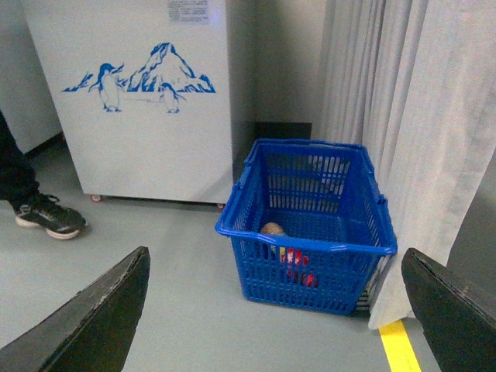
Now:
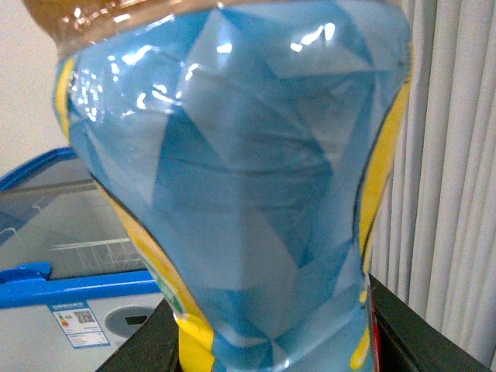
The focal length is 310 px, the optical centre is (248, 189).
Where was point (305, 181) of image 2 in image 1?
out of view
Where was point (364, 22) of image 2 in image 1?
out of view
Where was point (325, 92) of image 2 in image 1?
out of view
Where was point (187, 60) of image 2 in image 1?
out of view
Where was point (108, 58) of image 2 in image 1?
out of view
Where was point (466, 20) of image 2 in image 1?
out of view
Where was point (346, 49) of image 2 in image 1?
out of view
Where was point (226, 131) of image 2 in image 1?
out of view
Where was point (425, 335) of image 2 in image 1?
on the gripper
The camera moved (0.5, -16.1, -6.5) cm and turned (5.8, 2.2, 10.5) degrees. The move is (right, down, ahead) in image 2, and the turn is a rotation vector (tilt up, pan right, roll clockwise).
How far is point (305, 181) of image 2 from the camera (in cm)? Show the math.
Same point in image 1: out of view, so can't triangulate
Estimated depth ≈ 5.9 cm
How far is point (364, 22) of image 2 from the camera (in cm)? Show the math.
Same point in image 1: out of view, so can't triangulate
Estimated depth ≈ 5.6 cm
